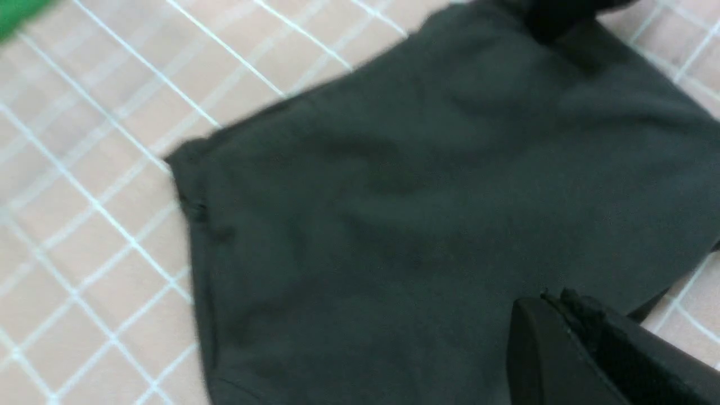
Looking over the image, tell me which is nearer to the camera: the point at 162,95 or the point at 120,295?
the point at 120,295

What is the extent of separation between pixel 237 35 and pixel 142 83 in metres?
0.08

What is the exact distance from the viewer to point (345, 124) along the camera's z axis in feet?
1.05

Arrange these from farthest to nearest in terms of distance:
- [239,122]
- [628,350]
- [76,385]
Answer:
[239,122], [76,385], [628,350]

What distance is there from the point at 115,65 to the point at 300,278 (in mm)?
212

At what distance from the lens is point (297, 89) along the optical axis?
355 millimetres

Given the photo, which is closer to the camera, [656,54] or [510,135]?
[510,135]

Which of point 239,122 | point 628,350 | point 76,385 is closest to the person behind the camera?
point 628,350

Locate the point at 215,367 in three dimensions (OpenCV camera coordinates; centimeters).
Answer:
(-8.4, 9.2, 29.5)

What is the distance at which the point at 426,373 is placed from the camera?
11.05 inches

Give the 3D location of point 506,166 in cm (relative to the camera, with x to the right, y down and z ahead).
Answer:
(8.8, -2.6, 31.0)

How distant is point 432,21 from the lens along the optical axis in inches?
13.77

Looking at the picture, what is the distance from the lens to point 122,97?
1.173 ft

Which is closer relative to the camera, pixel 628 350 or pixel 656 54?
pixel 628 350

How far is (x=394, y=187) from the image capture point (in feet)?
1.01

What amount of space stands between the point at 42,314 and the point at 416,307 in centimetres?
22.7

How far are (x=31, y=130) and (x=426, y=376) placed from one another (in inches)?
12.17

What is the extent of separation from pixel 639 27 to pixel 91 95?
1.305 ft

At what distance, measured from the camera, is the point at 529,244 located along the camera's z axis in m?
0.30

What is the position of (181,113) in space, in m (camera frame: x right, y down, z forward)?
(-0.124, -0.066, 0.352)

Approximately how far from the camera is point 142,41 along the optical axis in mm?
371

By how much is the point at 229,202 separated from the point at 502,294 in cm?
17.1

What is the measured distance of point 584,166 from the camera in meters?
0.31
